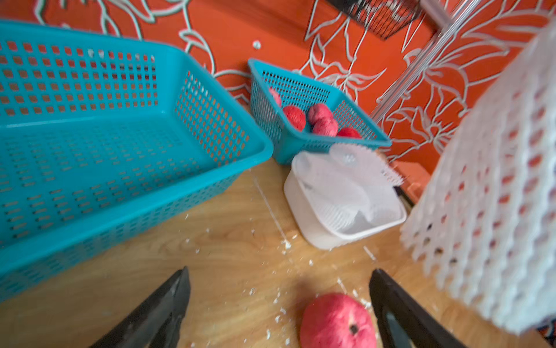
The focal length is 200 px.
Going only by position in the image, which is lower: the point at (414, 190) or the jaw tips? the jaw tips
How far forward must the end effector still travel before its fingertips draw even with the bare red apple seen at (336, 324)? 42 millimeters
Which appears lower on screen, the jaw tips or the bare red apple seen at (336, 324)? the bare red apple seen at (336, 324)
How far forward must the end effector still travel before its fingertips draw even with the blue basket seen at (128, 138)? 223 millimeters
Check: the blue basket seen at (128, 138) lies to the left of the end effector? yes
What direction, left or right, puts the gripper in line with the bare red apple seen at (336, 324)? right
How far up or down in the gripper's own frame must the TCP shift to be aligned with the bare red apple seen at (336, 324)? 122 millimeters down
